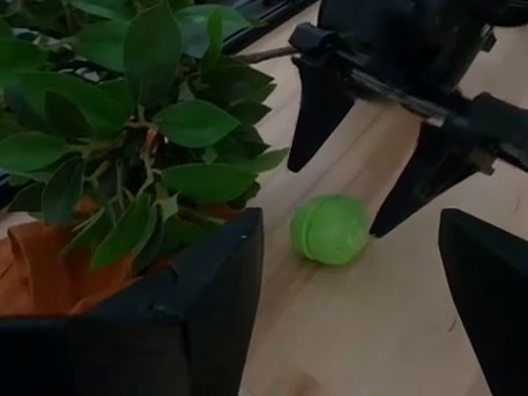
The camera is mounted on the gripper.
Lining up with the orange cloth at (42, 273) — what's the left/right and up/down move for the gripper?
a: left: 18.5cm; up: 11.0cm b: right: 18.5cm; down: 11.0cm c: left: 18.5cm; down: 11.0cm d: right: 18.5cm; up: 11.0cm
c

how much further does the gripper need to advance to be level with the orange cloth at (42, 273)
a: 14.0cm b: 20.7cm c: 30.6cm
a

